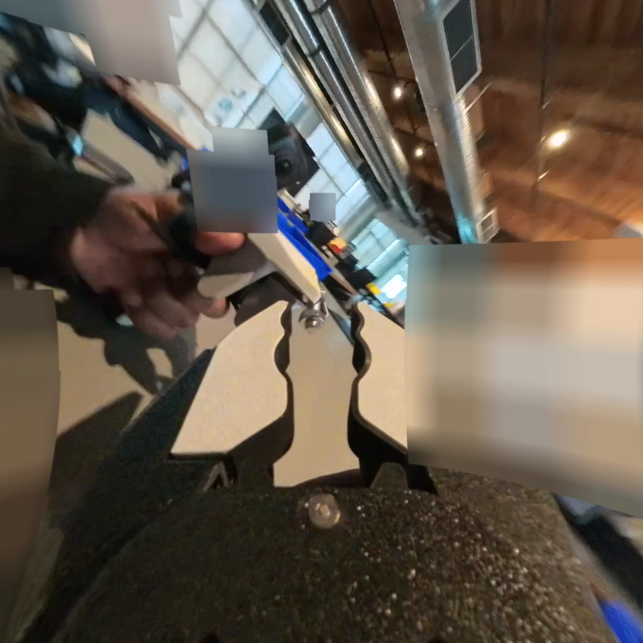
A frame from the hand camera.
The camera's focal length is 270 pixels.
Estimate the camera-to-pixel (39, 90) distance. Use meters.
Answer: approximately 1.34m
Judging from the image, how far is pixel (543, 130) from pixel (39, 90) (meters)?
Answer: approximately 4.40m
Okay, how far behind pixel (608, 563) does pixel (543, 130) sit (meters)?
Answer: approximately 1.48m
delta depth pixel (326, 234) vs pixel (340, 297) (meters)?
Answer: approximately 0.81m
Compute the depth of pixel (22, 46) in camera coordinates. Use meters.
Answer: approximately 1.25m
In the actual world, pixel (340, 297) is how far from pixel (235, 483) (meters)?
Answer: approximately 3.59m
